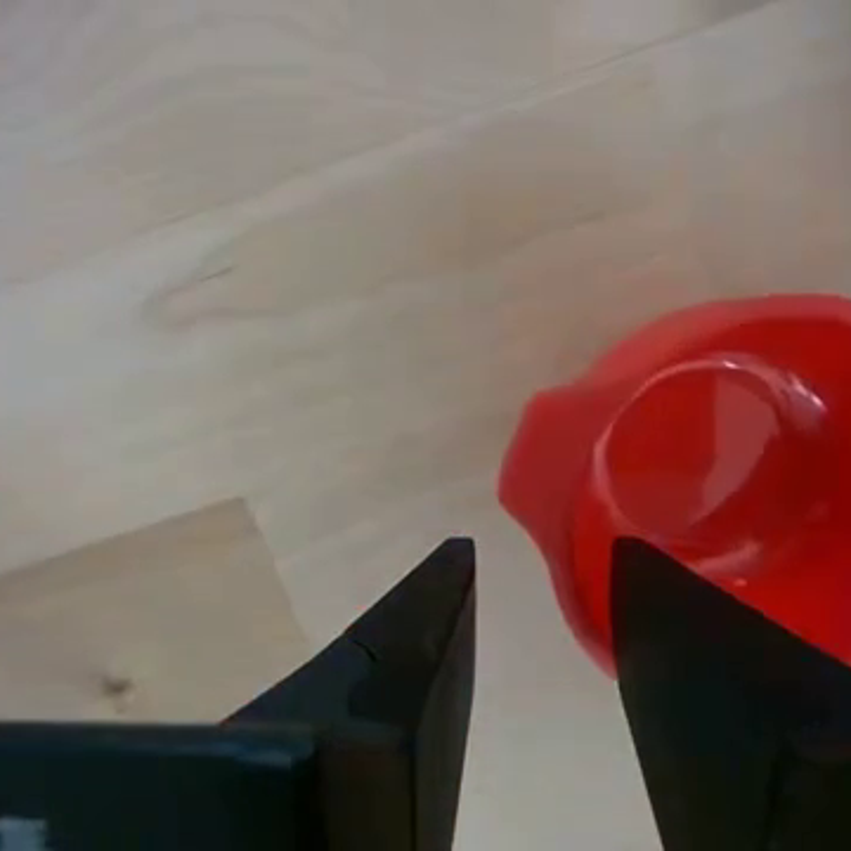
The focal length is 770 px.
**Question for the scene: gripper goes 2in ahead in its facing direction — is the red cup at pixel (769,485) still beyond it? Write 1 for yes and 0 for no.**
0

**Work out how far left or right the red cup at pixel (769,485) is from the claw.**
Just about 4.3cm to the right.

